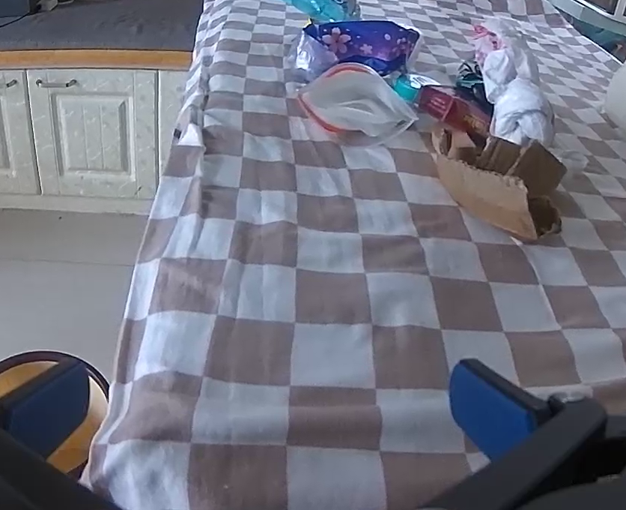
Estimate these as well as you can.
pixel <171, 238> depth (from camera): 313 millimetres
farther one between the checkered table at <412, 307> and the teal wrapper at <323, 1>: the teal wrapper
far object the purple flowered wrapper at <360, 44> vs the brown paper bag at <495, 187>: the purple flowered wrapper
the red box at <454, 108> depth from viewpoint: 418 millimetres
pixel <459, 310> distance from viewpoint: 293 millimetres
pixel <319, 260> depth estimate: 308 millimetres
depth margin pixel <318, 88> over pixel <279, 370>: 173 millimetres
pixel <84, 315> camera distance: 1206 millimetres
